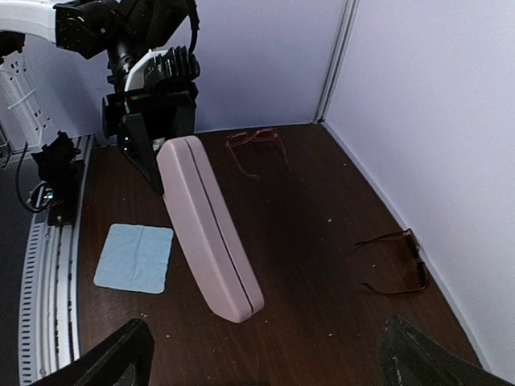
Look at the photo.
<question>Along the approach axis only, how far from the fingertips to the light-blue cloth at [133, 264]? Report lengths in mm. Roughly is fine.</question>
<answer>291 mm</answer>
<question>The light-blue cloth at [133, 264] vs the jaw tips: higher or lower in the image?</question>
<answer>Higher</answer>
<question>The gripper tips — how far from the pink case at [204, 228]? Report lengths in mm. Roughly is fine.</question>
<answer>120 mm</answer>
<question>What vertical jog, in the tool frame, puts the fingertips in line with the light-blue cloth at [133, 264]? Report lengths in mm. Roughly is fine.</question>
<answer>213 mm down</answer>
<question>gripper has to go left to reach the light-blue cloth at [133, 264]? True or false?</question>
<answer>True</answer>
